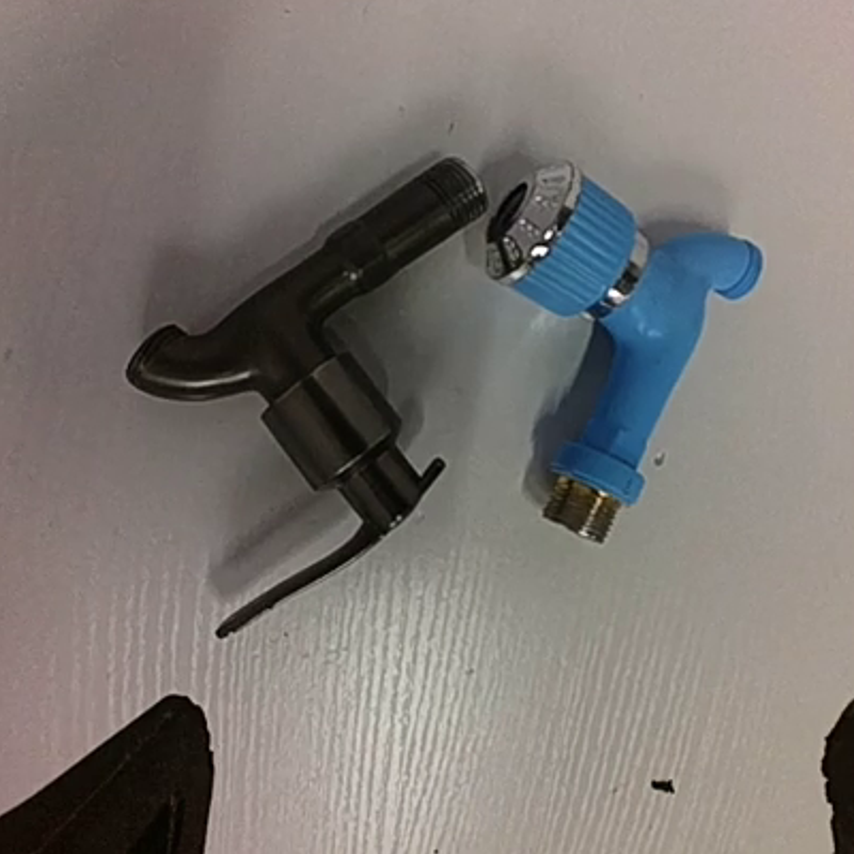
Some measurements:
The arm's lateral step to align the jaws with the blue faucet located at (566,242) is 0.9 cm to the right.
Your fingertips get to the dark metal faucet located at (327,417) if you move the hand 5.0 cm to the left, 0.2 cm up and 9.0 cm forward.
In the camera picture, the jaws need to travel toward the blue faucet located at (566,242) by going up.
